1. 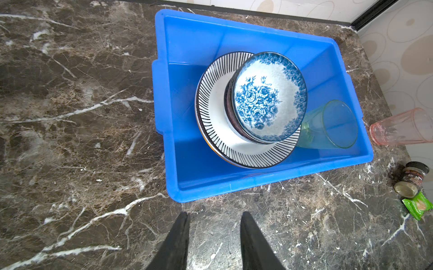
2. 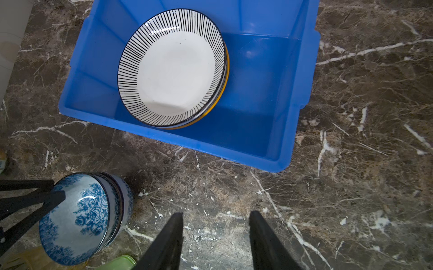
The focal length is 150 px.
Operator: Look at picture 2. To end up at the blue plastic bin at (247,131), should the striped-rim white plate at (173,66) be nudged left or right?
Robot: right
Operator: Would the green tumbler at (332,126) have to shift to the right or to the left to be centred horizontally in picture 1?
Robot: left
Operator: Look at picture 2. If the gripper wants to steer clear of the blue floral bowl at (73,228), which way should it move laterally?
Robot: right
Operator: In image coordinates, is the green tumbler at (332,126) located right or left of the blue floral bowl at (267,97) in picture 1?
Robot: right
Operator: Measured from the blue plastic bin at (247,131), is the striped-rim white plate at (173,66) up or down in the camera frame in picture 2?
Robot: up
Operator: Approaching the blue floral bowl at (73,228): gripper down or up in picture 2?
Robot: down
